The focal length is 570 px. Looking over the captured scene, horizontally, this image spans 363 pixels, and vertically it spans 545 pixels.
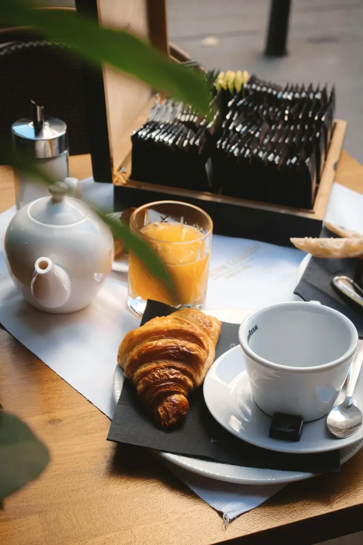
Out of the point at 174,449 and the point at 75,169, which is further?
the point at 75,169

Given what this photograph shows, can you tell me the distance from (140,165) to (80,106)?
2.09ft

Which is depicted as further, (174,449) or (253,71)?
(253,71)

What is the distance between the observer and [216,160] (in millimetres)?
975

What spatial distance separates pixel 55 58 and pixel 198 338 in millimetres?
1037

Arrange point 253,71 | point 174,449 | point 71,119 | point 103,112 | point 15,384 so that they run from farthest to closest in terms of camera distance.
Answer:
1. point 253,71
2. point 71,119
3. point 103,112
4. point 15,384
5. point 174,449

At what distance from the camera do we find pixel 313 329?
604 mm

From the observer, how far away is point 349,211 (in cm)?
108

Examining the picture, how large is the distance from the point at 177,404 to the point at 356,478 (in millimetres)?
191

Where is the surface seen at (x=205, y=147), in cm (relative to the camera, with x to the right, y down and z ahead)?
(4, -21, 97)

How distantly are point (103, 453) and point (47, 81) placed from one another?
1.18 m

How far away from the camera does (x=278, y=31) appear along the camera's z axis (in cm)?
337

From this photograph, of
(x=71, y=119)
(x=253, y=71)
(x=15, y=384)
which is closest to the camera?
(x=15, y=384)

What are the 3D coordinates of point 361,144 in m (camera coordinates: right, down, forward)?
(0.90, -0.64, 2.84)

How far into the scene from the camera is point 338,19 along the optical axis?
12.9 ft

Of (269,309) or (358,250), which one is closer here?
(269,309)

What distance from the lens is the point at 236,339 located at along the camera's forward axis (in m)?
0.72

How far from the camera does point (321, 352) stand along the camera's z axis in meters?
0.60

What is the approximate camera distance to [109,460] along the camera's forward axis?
0.58 meters

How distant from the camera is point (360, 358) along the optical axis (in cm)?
64

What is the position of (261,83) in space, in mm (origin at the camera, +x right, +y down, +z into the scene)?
(175, -416, 1246)

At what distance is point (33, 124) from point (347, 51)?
316 centimetres

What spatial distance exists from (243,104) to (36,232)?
1.94ft
